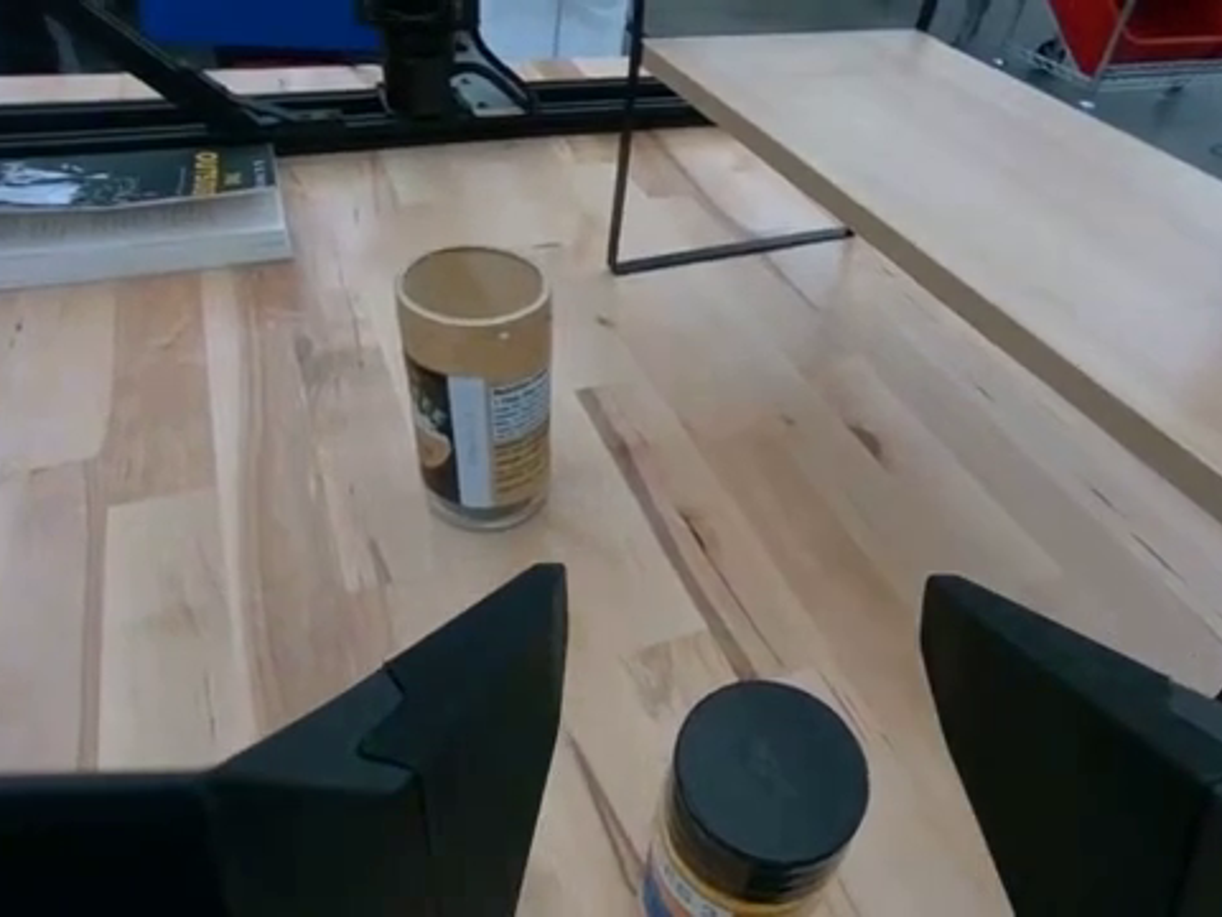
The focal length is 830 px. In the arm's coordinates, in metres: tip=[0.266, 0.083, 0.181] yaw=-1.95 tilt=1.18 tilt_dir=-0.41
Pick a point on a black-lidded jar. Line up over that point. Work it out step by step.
Black-lidded jar: at (762, 813)
Where the gripper would land: (697, 891)
Error right in the image ≈ 0.014 m
Error up in the image ≈ 0.012 m
Image right, in the arm's axes = (cos(yaw), sin(yaw)) = (cos(-1.95), sin(-1.95)) = (-0.370, -0.929)
Image up, in the arm's axes = (-sin(yaw), cos(yaw)) = (0.929, -0.370)
Move = error right * image right + error up * image up = 0.014 * (-0.370, -0.929) + 0.012 * (0.929, -0.370) = (0.006, -0.017) m
New position = tip + move = (0.266, 0.083) + (0.006, -0.017) = (0.272, 0.066) m
Distance to move = sqrt(0.006^2 + (-0.017)^2) = 0.018 m
Lined up already (within 0.02 m)? 0.018 < 0.02, so yes
